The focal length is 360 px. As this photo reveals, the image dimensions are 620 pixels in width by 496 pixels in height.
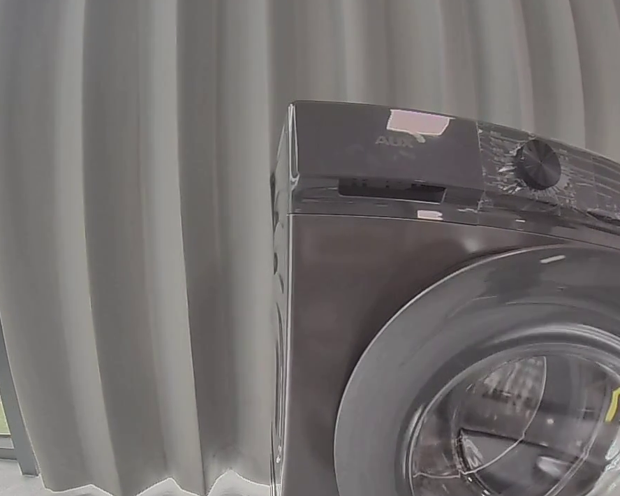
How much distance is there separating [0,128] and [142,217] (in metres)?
0.411

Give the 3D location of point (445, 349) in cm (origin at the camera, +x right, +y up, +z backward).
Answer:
(15.9, -10.9, -40.3)

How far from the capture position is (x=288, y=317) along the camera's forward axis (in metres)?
0.409

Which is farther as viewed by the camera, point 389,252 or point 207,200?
point 207,200

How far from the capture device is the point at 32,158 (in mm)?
711

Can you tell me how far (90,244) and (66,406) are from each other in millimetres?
440

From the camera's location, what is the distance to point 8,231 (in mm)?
677

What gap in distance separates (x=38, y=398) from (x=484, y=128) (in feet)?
3.433

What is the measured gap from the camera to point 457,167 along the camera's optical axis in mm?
417

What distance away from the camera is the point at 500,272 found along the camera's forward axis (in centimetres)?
40.2

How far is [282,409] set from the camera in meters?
0.442

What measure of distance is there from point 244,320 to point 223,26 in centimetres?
67.8

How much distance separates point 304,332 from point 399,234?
0.501ft

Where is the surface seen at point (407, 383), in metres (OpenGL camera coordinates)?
(0.116, -0.149, -0.395)

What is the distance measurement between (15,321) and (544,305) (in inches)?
40.15

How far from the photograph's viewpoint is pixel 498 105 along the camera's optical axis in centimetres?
92.3

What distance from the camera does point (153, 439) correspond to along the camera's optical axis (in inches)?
30.69

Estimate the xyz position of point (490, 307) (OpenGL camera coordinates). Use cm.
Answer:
(20.9, -5.8, -40.5)

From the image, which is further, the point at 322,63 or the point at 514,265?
the point at 322,63

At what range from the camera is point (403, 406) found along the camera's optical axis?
0.398 m

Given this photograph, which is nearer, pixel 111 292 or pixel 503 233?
pixel 503 233
